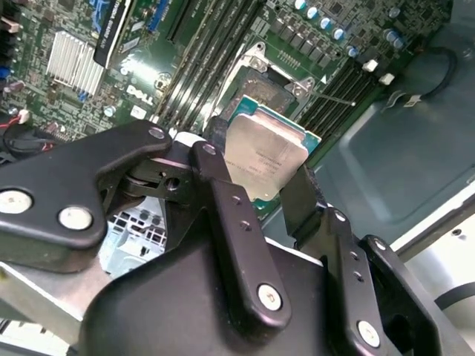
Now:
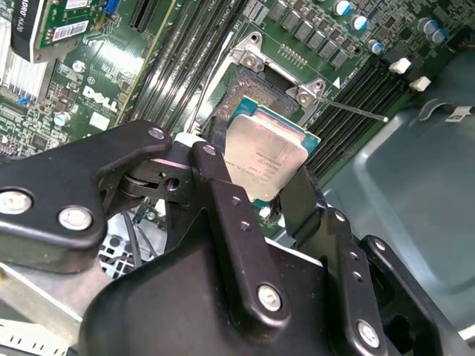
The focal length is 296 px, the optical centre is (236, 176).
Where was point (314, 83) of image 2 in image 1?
[306, 80]
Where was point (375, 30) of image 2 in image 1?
[351, 39]
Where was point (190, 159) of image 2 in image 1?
on the gripper
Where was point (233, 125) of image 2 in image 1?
moved
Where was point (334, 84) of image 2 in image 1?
[321, 80]
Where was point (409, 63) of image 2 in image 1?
[376, 63]
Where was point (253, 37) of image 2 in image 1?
[258, 46]
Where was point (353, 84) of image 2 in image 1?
[336, 80]
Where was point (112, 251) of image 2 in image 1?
[142, 223]
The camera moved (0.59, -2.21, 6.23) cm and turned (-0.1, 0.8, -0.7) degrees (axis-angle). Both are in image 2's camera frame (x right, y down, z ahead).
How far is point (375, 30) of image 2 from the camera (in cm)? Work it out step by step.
Match in image 1: (351, 39)
Lens distortion: small
Corrected for the turn = (351, 39) rotated by (0.1, -0.8, 0.7) degrees = (348, 40)
Disparity in x = 348 - 375 = -27 px
Pixels from centre = 348 - 236 = 112 px
Depth = (focal length × move right - pixels from centre × move ahead) / disparity = (296 × 0.59 - 112 × 6.23) / (-27) = (174.64 - 697.76) / (-27) = -523.12 / (-27) = 19.4 cm
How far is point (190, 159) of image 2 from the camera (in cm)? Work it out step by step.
Match in image 1: it moves with the camera, so can't triangulate
Estimated depth ≈ 10.8 cm
